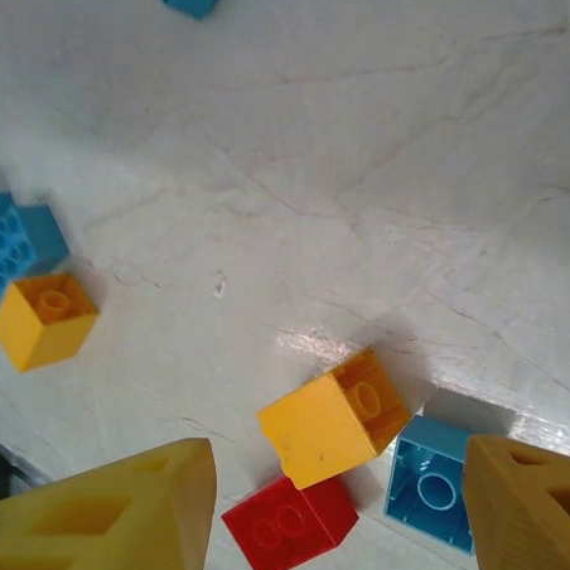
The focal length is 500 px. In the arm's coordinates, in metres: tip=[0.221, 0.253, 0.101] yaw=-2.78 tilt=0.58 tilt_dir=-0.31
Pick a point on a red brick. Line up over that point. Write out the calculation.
Red brick: at (288, 523)
Spot straight below the gripper: (456, 350)
Gap right in the image: about -0.060 m
Gap up in the image: about -0.072 m
Image right, in the arm's axes = (cos(yaw), sin(yaw)) = (cos(-2.78), sin(-2.78)) = (-0.935, -0.354)
Image up, in the arm's axes = (-sin(yaw), cos(yaw)) = (0.354, -0.935)
Move = gap right * image right + gap up * image up = -0.060 * (-0.935, -0.354) + (-0.072) * (0.354, -0.935) = (0.031, 0.089) m
Goal = tip + move = (0.221, 0.253) + (0.031, 0.089) = (0.252, 0.342) m
Length of the move = sqrt(0.031^2 + 0.089^2) = 0.094 m
Lined up before moving (within 0.02 m)? 0.094 >= 0.02, so no
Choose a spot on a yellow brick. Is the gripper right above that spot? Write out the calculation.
Yellow brick: at (333, 418)
Spot straight below the gripper: (456, 350)
Gap right in the image: about -0.033 m
Gap up in the image: about -0.019 m
Image right, in the arm's axes = (cos(yaw), sin(yaw)) = (cos(-2.78), sin(-2.78)) = (-0.935, -0.354)
Image up, in the arm's axes = (-sin(yaw), cos(yaw)) = (0.354, -0.935)
Move = gap right * image right + gap up * image up = -0.033 * (-0.935, -0.354) + (-0.019) * (0.354, -0.935) = (0.024, 0.029) m
Goal = tip + move = (0.221, 0.253) + (0.024, 0.029) = (0.245, 0.282) m
Length of the move = sqrt(0.024^2 + 0.029^2) = 0.038 m
Lined up (within 0.02 m)? 0.038 >= 0.02, so no
